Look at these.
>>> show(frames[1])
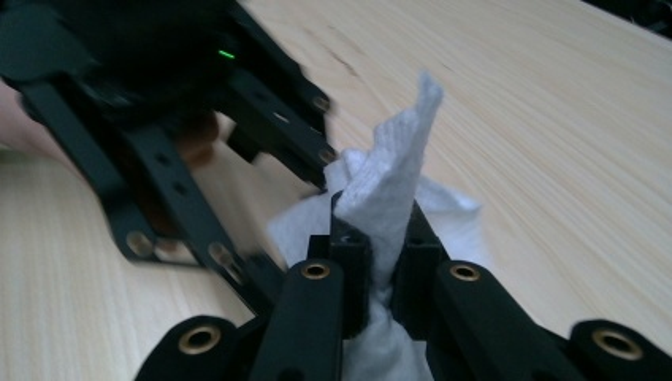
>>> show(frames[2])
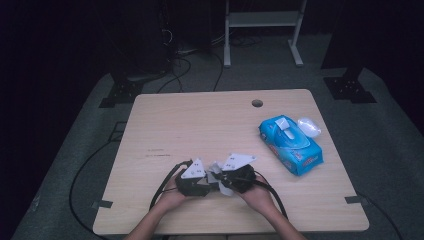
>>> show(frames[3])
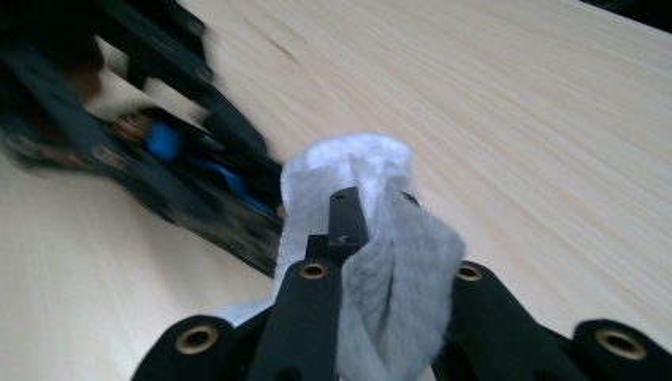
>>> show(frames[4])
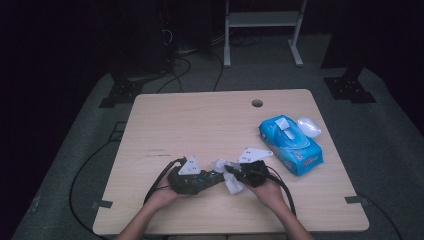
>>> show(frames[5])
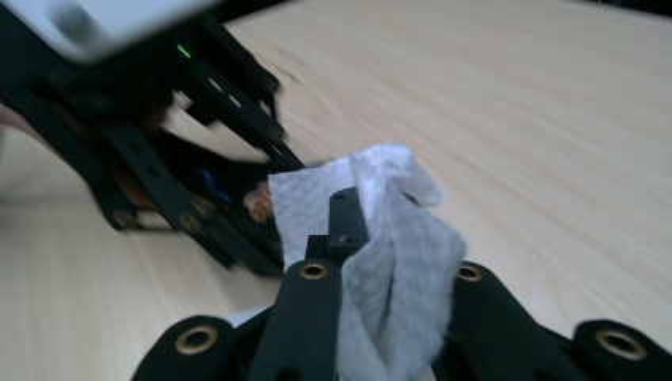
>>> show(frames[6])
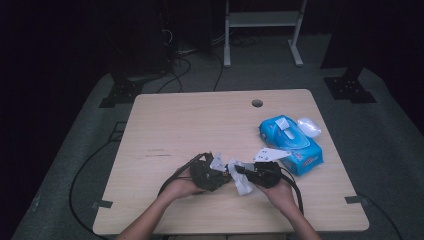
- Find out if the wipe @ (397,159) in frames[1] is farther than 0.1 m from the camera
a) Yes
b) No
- b)
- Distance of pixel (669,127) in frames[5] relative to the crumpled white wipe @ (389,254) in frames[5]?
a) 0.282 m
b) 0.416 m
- a)
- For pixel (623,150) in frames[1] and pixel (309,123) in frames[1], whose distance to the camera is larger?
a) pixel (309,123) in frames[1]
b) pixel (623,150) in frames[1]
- b)
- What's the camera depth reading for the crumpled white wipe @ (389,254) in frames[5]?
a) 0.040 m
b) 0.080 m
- b)
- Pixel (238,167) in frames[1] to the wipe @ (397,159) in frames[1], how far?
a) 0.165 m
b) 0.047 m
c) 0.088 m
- a)
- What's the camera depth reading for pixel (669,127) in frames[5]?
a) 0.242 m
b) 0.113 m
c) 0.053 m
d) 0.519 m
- a)
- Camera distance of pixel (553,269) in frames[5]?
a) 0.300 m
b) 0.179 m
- b)
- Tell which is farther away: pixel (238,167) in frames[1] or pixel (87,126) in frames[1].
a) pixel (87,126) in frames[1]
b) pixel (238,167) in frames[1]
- b)
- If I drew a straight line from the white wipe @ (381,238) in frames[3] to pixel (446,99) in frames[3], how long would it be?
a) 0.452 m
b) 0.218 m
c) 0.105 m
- b)
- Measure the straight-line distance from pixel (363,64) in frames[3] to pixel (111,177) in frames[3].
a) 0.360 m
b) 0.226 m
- b)
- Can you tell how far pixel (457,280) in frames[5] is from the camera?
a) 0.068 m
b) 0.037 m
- a)
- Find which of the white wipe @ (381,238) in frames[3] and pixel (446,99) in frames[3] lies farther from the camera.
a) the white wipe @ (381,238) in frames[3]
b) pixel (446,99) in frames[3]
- b)
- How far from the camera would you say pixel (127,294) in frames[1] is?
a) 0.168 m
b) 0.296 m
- a)
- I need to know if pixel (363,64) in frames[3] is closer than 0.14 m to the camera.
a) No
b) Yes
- a)
